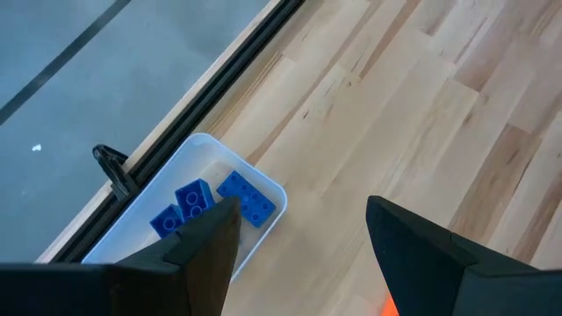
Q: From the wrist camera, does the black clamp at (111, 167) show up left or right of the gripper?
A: Left.
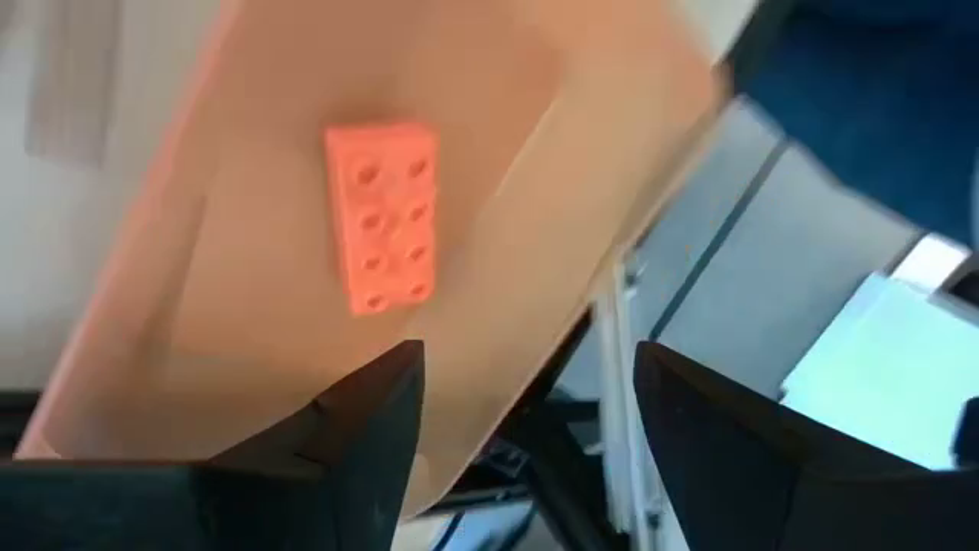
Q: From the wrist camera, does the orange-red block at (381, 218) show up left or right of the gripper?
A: Left.
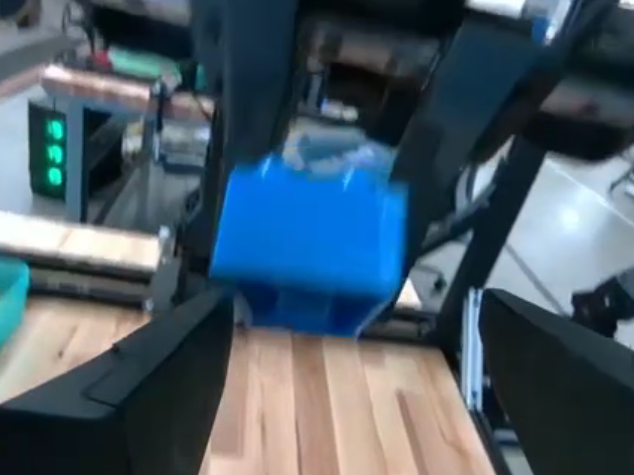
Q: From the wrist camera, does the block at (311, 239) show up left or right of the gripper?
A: Left.
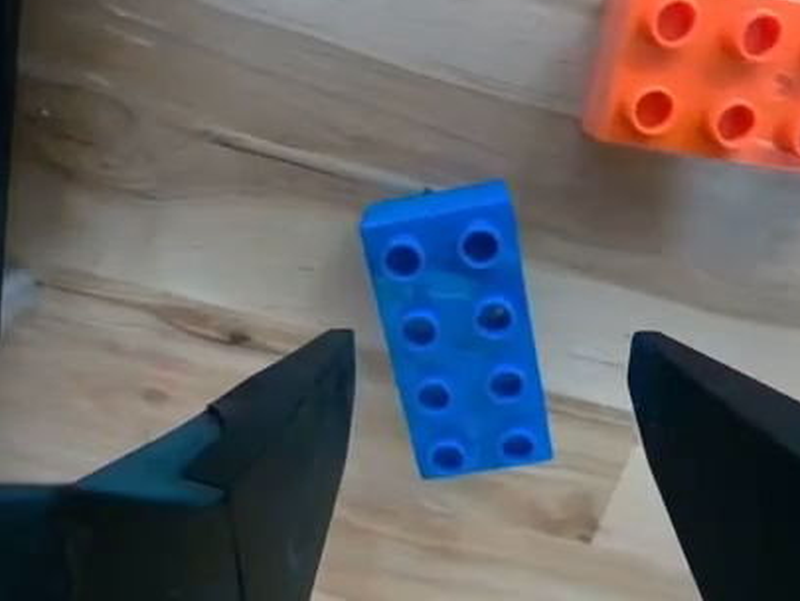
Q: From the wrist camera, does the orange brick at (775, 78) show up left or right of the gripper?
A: Right.
